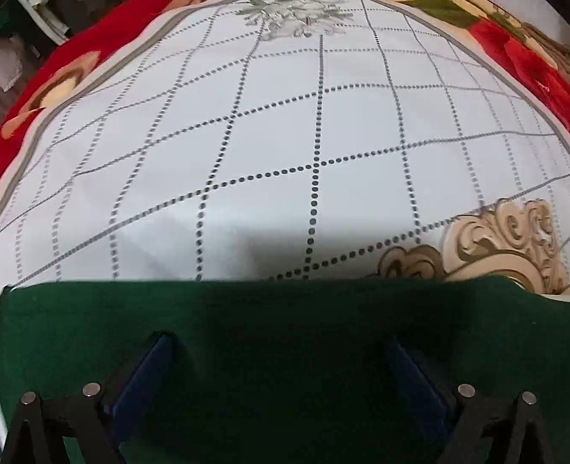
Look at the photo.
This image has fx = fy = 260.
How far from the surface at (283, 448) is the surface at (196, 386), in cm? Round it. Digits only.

5

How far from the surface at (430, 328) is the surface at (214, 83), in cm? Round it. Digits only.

18

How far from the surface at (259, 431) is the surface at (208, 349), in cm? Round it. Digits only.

4

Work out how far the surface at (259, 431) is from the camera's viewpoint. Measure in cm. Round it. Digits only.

8

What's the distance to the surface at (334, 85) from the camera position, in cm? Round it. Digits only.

14

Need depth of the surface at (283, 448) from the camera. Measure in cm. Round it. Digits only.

8

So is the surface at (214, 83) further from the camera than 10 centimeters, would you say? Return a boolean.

true

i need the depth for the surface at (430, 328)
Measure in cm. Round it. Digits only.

9

